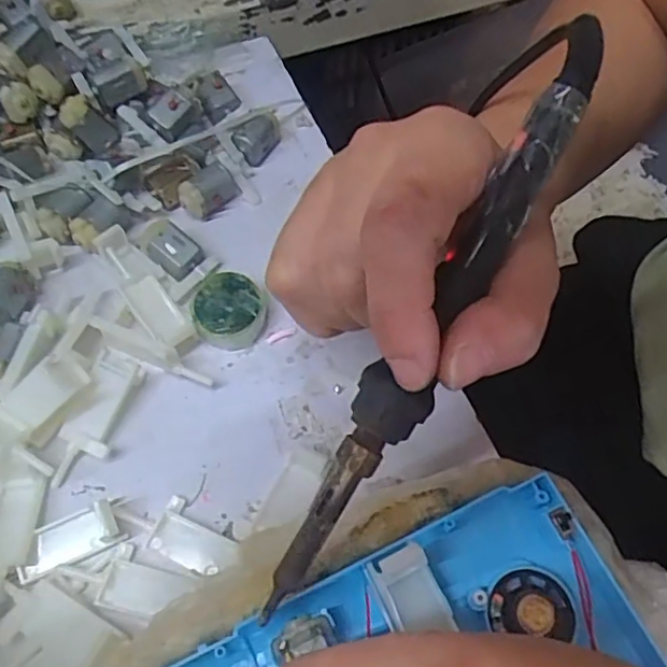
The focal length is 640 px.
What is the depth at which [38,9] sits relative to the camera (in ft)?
1.031

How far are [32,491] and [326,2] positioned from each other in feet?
1.094

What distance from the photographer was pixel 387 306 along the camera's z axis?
6.42 inches

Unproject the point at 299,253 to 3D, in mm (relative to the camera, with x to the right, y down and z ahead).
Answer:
(-10, -24, 191)

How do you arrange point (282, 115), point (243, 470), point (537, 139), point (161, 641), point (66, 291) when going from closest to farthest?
point (537, 139)
point (161, 641)
point (243, 470)
point (66, 291)
point (282, 115)

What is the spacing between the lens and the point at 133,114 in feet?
1.064

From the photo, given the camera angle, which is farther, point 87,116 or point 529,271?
point 87,116

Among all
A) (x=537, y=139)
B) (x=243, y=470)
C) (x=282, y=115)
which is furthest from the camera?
(x=282, y=115)

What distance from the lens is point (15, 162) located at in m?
0.310

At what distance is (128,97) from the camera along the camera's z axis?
33.4 cm

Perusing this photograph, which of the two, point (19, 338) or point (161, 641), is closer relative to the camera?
point (161, 641)

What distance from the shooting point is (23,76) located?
0.324m

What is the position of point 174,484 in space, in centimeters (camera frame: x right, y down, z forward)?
(-6.6, 6.3, 26.6)

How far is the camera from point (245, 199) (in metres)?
0.332

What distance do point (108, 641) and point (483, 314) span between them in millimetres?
173

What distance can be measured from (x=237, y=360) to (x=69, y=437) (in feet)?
0.255

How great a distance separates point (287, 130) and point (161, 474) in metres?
0.201

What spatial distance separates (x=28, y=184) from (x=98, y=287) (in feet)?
0.196

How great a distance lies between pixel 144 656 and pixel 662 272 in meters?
0.335

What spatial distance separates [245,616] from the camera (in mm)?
208

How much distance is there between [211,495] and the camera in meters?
0.265

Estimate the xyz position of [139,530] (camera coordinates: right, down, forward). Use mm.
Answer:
(-78, 79, 255)
